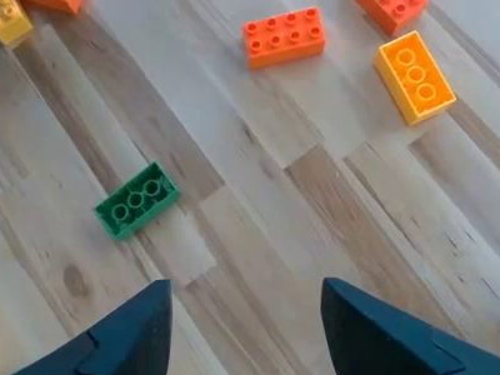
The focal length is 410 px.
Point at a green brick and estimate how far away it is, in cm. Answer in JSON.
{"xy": [138, 199], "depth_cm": 33.1}
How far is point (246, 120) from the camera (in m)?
0.35
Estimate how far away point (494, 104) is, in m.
0.33
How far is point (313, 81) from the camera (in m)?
0.34
